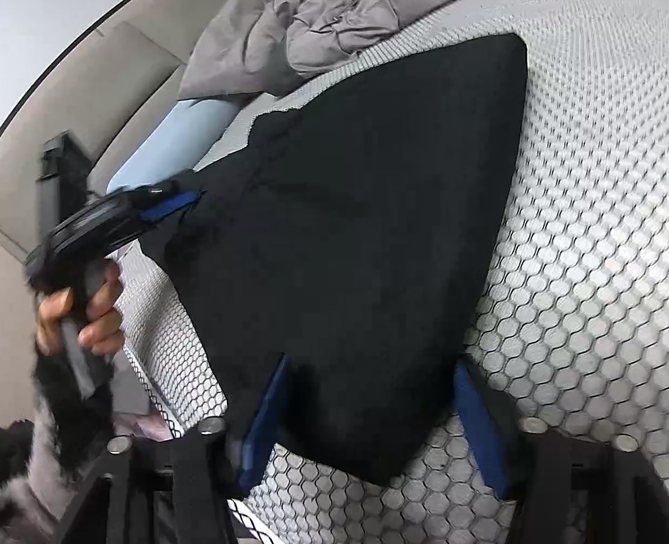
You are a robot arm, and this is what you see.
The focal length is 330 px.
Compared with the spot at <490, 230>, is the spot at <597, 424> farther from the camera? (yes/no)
No
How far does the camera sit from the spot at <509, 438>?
The depth is 6.7 centimeters.
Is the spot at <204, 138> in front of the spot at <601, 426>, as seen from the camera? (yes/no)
No
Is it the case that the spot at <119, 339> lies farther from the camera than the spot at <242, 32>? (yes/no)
No
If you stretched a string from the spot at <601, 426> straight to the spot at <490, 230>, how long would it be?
9.4 centimeters or so.
